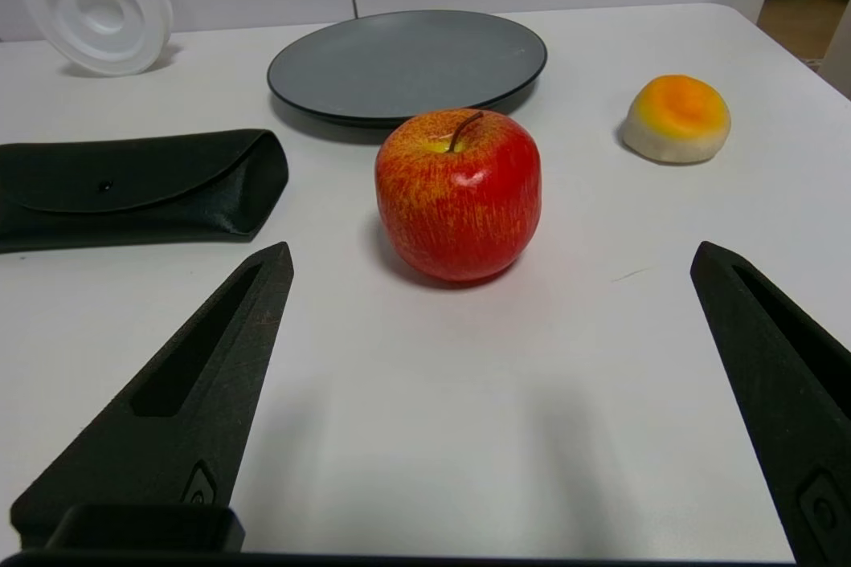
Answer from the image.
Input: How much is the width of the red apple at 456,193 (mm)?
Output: 74 mm
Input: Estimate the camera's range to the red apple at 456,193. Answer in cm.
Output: 21.9 cm
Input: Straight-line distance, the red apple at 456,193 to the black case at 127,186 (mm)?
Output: 203 mm
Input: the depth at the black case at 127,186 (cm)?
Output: 29.7 cm
